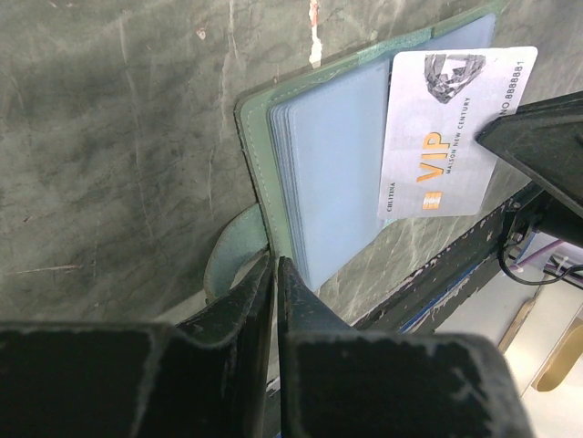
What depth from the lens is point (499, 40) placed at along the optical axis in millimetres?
215

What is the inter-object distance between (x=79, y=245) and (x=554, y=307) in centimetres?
95.2

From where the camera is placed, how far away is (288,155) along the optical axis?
0.426ft

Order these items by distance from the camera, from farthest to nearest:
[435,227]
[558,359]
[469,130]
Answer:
[558,359] > [435,227] > [469,130]

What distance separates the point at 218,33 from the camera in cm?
10.5

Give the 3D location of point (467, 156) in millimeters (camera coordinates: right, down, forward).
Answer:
(84, -31, 168)

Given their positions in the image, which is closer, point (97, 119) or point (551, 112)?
point (97, 119)

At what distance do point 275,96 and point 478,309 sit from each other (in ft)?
1.53

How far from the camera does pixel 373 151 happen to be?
161mm

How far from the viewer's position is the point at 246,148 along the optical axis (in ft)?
0.41

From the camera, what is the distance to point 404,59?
0.14 m

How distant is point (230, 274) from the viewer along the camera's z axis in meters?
0.14

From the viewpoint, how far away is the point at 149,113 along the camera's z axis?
103mm

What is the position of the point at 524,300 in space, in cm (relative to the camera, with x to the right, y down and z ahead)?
(48.0, 16.3, 72.5)

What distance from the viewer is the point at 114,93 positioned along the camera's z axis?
94 millimetres

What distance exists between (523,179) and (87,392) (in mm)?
427

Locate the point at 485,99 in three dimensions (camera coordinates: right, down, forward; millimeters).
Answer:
(83, -51, 150)

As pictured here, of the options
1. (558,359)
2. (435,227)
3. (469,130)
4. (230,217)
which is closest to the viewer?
(230,217)

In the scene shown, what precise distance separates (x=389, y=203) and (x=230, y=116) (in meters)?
0.10

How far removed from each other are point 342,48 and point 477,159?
0.277 ft

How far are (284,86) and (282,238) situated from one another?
61 millimetres

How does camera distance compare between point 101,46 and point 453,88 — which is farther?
point 453,88

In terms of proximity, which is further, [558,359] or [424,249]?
[558,359]
